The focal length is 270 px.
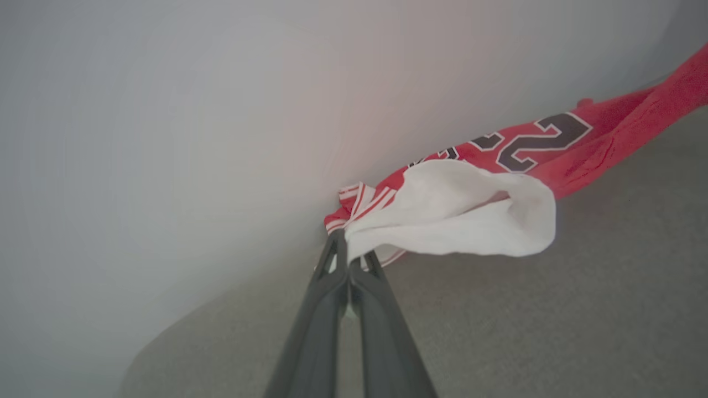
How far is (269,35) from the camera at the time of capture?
23.8cm

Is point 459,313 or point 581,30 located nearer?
point 459,313

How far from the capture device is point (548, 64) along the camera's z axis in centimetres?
33.6

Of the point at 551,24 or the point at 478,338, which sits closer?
the point at 478,338

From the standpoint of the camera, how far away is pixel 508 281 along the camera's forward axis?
9.20 inches

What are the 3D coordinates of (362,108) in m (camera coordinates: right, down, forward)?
(0.012, -0.094, 0.303)

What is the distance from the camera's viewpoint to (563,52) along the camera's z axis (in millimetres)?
330

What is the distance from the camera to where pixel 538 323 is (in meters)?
0.207

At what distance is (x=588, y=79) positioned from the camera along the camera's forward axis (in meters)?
0.374

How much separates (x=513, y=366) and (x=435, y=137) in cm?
26.4

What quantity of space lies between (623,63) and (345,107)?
425 millimetres

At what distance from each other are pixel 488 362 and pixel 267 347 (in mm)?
193

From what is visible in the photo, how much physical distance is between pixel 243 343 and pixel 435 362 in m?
0.182

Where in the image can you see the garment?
(553, 150)

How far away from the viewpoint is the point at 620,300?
199 mm

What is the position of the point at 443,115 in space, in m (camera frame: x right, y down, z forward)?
(0.116, -0.097, 0.343)

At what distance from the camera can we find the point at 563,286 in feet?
0.716
